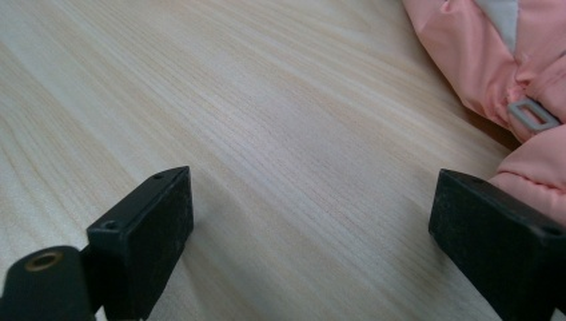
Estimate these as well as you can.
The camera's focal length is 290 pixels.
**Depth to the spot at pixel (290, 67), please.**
138 millimetres

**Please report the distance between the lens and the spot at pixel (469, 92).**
108 millimetres

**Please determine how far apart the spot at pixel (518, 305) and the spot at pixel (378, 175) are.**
57 millimetres

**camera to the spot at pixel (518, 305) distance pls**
60 millimetres

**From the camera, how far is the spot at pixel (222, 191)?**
108 millimetres

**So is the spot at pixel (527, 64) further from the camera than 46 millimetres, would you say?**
yes

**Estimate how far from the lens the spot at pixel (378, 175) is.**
110 millimetres

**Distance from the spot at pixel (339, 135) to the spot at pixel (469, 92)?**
50 millimetres

